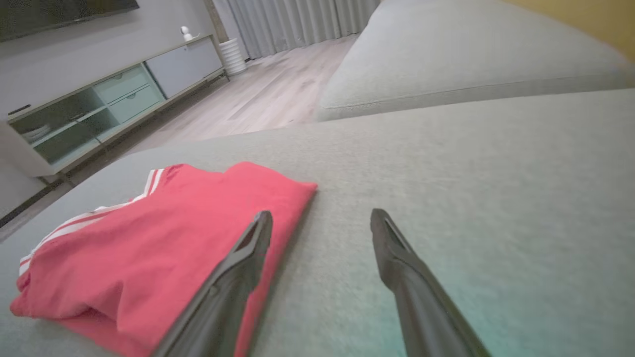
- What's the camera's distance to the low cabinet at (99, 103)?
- 165 centimeters or so.
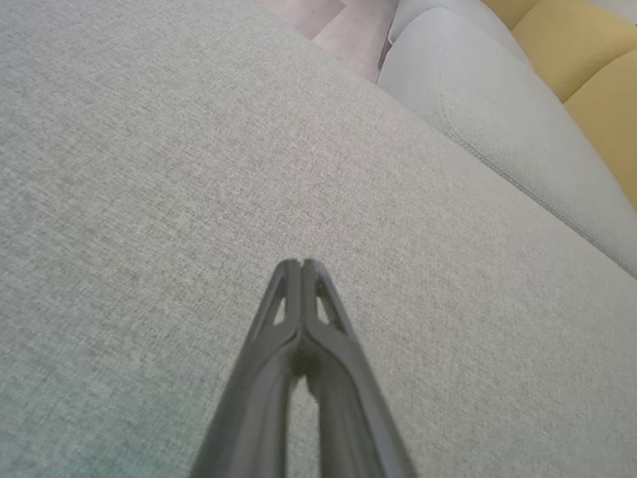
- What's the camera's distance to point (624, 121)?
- 114 centimeters or so.
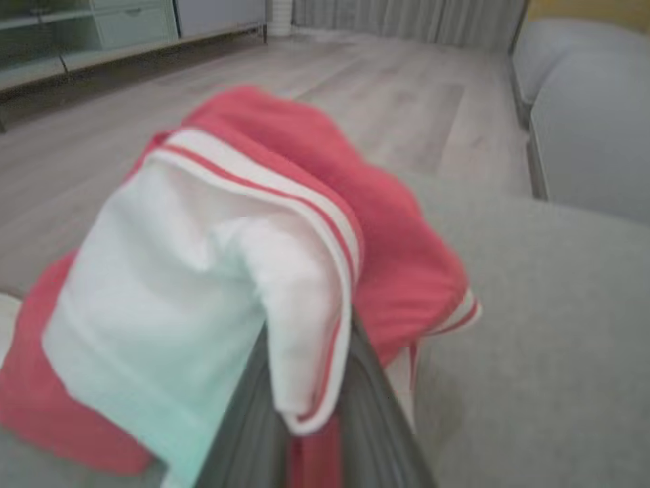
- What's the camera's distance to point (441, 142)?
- 129 centimeters or so.
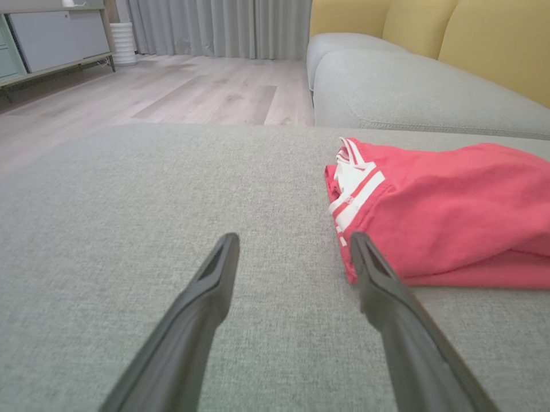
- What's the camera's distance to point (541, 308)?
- 15 centimeters or so.
